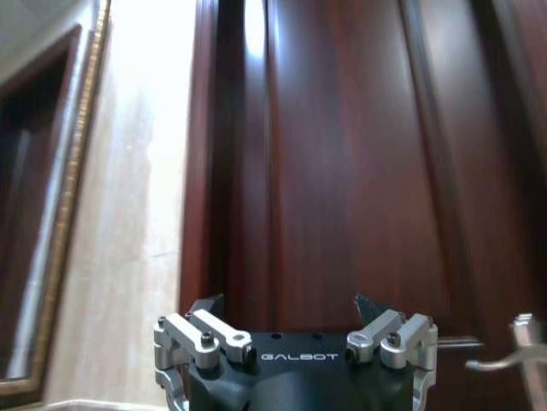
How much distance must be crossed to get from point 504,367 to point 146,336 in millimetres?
749

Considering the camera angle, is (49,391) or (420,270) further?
(49,391)

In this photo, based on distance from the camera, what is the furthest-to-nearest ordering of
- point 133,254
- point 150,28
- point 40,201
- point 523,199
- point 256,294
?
point 40,201 > point 150,28 > point 133,254 > point 256,294 > point 523,199

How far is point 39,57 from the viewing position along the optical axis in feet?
4.451

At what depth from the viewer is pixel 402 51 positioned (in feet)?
2.185

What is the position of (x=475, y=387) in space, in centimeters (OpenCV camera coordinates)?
(33.5, 22.6, 46.1)

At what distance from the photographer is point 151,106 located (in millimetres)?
923

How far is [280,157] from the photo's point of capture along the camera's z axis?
29.76 inches

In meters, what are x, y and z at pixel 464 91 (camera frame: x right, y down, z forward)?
(0.395, -0.186, 0.578)

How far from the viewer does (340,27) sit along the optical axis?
0.767 meters

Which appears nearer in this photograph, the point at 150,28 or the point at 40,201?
the point at 150,28

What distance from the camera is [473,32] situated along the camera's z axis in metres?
0.585

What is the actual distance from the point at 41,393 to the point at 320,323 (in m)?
0.711

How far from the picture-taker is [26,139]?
1494mm

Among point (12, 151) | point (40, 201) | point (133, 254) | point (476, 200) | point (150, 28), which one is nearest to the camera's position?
point (476, 200)

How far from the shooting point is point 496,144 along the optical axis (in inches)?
20.70

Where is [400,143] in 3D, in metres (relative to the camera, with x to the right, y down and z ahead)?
(0.276, -0.110, 0.617)

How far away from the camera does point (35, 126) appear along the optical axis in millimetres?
1495

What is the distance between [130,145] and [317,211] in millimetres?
670

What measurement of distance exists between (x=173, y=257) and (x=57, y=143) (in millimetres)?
807

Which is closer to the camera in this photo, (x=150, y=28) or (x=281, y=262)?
(x=281, y=262)

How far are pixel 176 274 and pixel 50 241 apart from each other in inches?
14.63

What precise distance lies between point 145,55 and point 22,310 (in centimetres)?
79.9
